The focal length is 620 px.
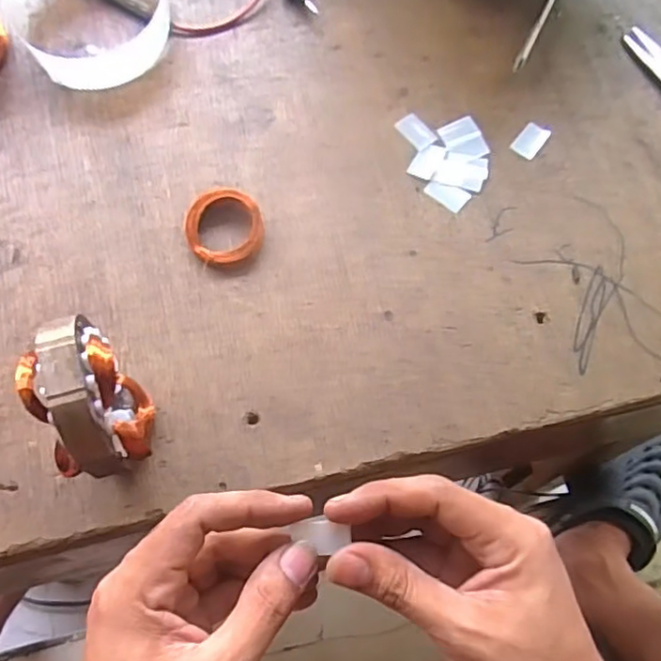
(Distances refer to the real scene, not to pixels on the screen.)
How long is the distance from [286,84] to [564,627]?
35.7cm

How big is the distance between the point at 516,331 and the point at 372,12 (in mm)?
241

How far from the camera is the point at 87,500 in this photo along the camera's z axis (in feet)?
1.026

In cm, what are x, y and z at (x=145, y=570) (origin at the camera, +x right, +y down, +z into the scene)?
(-7.3, 9.5, 22.9)

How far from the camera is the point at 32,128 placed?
0.409 metres

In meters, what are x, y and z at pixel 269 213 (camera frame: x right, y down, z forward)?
(-0.036, -0.064, 0.387)

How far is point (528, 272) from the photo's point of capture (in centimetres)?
37.5

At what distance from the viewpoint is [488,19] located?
0.453m

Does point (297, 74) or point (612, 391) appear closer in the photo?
point (612, 391)

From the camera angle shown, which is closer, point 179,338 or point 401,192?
point 179,338

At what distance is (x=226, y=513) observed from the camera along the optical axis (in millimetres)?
243

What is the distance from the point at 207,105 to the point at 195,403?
194mm

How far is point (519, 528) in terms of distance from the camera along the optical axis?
245mm

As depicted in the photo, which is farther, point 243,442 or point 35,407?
point 243,442

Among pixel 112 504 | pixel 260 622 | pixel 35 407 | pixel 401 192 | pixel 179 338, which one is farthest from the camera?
pixel 401 192

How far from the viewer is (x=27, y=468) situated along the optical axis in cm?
32.0

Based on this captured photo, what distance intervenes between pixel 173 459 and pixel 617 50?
0.388 meters

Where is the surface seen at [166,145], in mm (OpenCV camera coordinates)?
(-100, -107, 406)

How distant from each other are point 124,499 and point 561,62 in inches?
15.15

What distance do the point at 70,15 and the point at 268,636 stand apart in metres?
0.414

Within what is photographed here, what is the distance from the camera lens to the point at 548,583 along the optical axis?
236mm

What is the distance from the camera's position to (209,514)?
0.790 ft

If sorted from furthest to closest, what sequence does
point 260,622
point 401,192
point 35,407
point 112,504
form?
point 401,192 → point 112,504 → point 35,407 → point 260,622
